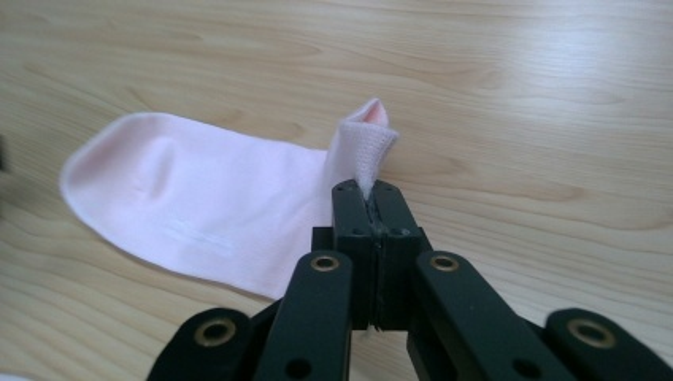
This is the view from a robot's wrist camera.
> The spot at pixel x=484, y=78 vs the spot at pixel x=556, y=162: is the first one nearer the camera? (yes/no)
No
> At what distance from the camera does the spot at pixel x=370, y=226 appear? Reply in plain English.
From the lens, the spot at pixel x=370, y=226 is about 3.4 inches away.
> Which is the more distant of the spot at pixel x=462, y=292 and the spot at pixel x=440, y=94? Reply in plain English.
Of the spot at pixel x=462, y=292 and the spot at pixel x=440, y=94, the more remote from the camera is the spot at pixel x=440, y=94.
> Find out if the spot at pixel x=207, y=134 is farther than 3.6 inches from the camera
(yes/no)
Yes
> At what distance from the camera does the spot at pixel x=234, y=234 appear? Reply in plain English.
The distance from the camera to the spot at pixel x=234, y=234 is 6.3 inches.
